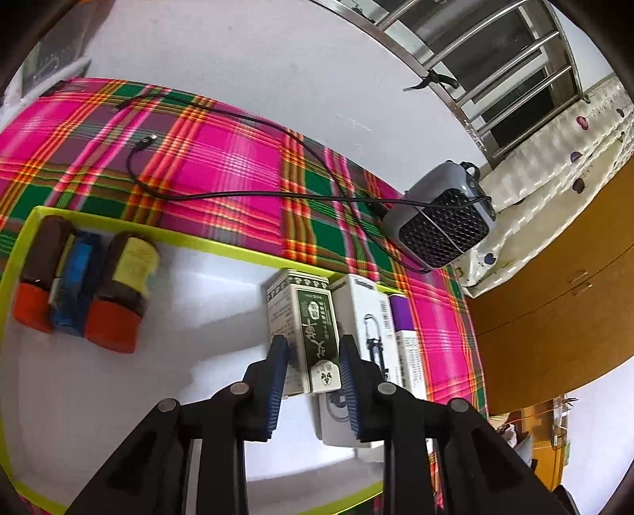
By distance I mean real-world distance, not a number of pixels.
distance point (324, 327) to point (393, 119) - 53.0 cm
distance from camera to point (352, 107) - 42.0 cm
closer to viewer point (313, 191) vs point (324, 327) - point (324, 327)
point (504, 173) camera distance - 51.2 cm
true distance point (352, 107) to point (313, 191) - 32.5 cm
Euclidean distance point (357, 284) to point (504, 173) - 72.3 cm
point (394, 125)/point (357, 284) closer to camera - point (357, 284)
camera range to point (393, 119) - 45.0 cm
